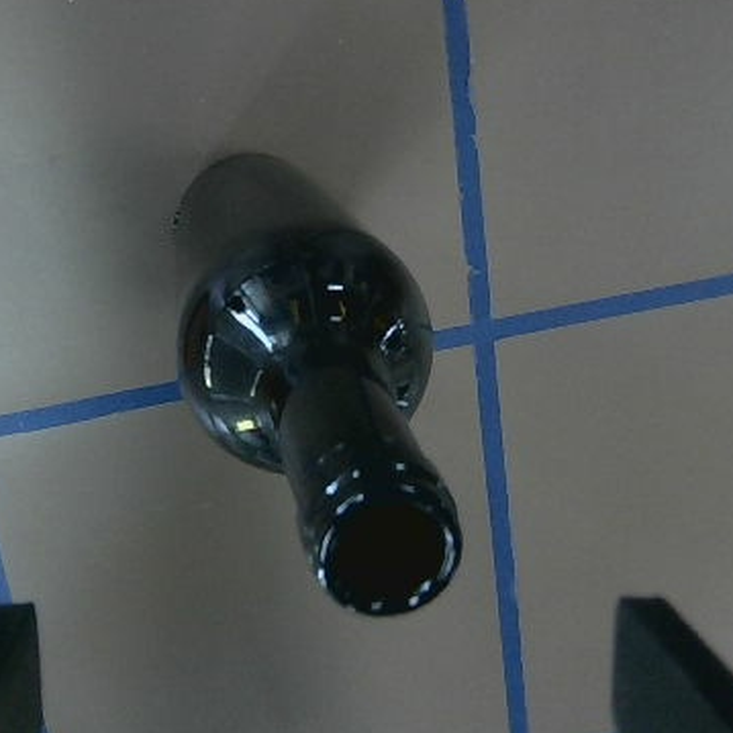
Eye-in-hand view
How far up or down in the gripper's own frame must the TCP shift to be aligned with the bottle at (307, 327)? 4 centimeters up
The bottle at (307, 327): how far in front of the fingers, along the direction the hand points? approximately 9 centimeters
